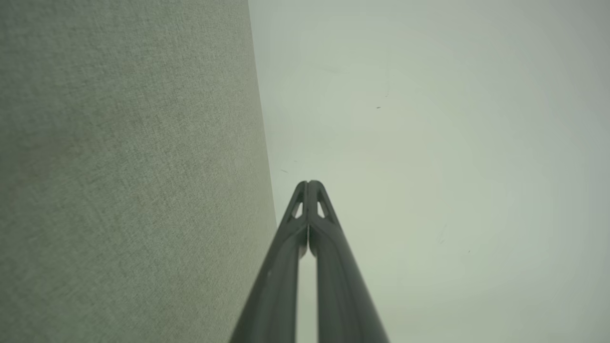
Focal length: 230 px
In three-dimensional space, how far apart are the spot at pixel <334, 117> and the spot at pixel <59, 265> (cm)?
47.4

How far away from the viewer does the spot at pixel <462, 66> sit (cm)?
43.7

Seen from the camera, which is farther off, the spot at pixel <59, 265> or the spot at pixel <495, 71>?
spot at pixel <495, 71>

